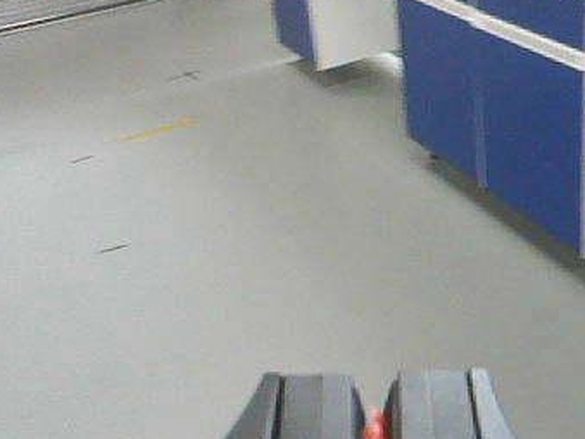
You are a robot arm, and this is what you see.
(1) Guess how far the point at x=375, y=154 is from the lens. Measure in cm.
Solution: I'd say 246.8 cm.
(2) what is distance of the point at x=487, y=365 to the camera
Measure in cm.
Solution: Depth: 161.9 cm.
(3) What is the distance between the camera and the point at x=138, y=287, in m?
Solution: The point at x=138, y=287 sits about 2.034 m away.
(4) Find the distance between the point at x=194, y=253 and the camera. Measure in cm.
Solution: Around 213.3 cm.
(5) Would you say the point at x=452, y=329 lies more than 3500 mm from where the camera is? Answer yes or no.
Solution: No.
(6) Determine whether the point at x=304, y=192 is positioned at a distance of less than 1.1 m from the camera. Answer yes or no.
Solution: No.
